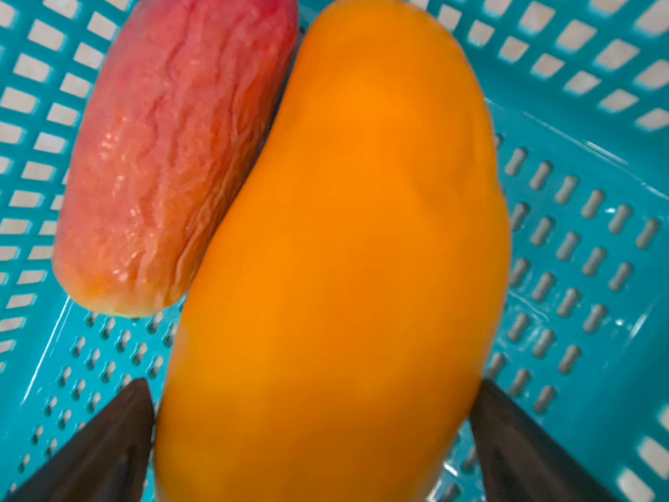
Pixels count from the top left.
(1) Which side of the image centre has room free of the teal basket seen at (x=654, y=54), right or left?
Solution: left
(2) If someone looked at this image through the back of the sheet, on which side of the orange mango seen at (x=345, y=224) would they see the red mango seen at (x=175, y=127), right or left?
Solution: right
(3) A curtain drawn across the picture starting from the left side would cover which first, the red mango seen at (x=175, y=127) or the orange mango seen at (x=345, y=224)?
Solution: the red mango
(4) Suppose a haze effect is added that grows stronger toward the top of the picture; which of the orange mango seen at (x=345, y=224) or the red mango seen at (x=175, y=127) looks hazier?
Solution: the red mango
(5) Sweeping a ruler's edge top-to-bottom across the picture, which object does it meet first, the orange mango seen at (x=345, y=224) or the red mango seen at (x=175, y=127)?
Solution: the red mango
